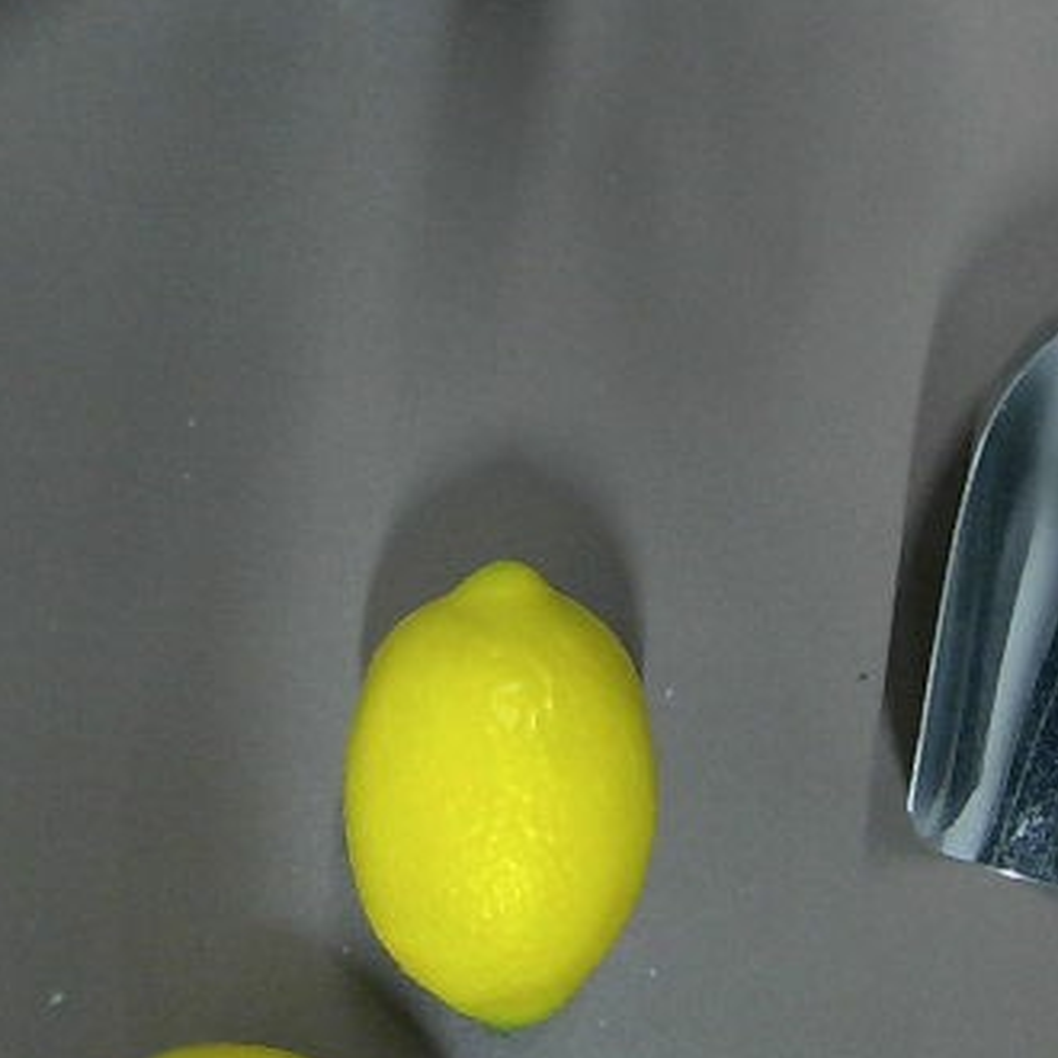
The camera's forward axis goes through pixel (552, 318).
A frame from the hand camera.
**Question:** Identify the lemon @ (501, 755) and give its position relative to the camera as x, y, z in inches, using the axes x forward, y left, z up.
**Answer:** (11.0, 0.4, -3.2)

